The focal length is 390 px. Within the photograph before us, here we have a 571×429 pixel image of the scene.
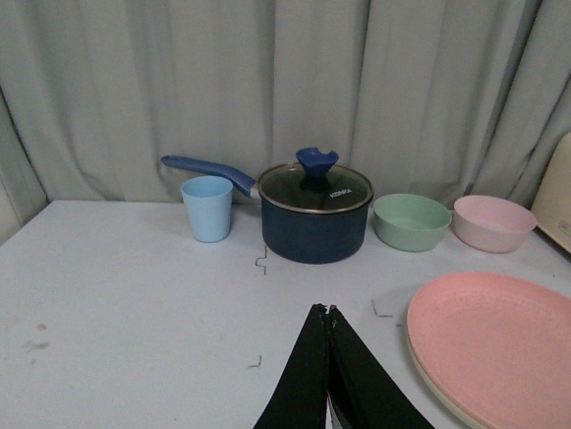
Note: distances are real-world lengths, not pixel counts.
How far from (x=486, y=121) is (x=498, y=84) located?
0.183 feet

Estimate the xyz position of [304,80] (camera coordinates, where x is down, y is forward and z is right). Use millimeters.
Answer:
(-193, 570, 27)

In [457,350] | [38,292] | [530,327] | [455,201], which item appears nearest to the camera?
[457,350]

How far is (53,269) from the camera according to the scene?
0.54 m

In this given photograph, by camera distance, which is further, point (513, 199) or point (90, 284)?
point (513, 199)

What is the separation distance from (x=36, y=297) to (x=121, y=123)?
0.28 meters

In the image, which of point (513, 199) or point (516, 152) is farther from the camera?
point (513, 199)

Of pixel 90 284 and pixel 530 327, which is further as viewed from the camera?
pixel 90 284

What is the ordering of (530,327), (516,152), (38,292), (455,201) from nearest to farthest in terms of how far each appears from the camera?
(530,327), (38,292), (516,152), (455,201)

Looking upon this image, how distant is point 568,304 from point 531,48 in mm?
357

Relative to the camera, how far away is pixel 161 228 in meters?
0.64

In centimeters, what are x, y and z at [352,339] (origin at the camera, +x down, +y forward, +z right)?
(2.7, 8.4, 1.4)

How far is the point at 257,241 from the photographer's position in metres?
0.62

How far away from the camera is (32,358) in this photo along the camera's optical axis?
40.9 cm

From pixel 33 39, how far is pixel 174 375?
48.4cm

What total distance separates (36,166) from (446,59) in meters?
0.67

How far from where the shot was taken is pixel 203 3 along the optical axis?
1.682ft

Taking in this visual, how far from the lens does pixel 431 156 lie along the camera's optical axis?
657mm

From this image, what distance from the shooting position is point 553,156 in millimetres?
628

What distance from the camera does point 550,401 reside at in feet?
1.19

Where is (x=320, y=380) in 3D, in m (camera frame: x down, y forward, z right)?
(0.031, 0.072, 0.007)

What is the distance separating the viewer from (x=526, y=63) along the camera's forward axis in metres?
0.57

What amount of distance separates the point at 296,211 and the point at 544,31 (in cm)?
42.1
